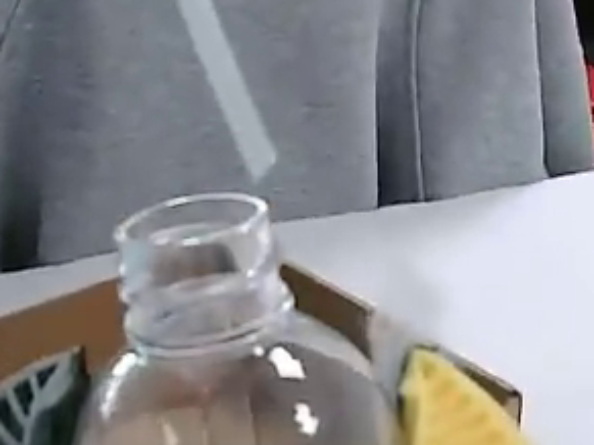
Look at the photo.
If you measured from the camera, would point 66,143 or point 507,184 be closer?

Point 66,143

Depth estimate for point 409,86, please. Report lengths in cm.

54 cm

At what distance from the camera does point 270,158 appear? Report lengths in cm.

52 cm

